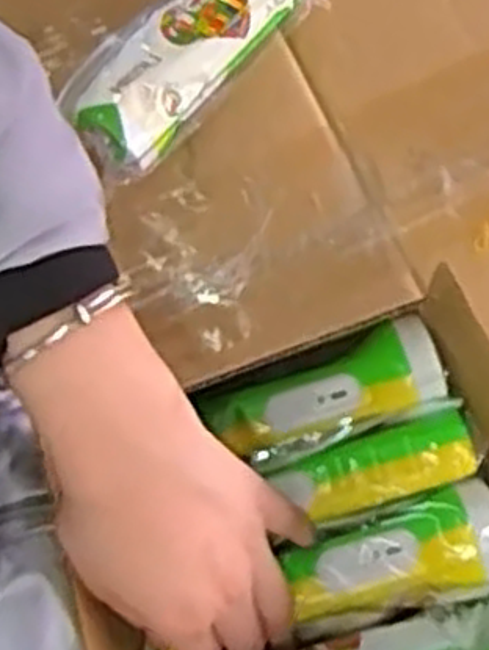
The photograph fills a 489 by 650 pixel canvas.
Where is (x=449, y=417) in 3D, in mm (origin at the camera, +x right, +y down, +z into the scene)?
(99, 44, 528)

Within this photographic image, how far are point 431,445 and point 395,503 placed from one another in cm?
3.2

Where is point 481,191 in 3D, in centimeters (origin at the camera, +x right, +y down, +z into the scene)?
(14.8, -8.3, 66.1)

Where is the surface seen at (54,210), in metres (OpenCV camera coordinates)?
(-0.069, -0.042, 0.393)

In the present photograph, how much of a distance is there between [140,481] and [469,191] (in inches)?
13.36

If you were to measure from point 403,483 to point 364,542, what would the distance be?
0.03 meters

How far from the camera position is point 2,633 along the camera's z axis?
16.78 inches

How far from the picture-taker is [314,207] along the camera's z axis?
2.219 ft

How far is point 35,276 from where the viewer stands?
384mm

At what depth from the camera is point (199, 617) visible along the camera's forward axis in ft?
1.46

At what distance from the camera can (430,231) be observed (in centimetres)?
66.0

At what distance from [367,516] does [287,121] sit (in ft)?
0.91

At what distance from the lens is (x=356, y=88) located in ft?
2.28

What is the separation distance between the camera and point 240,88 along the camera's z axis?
68.7 centimetres

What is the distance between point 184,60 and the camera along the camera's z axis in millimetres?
656

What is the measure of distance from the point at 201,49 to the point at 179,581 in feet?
1.16

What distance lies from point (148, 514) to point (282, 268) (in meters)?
0.28

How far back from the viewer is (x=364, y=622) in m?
0.52
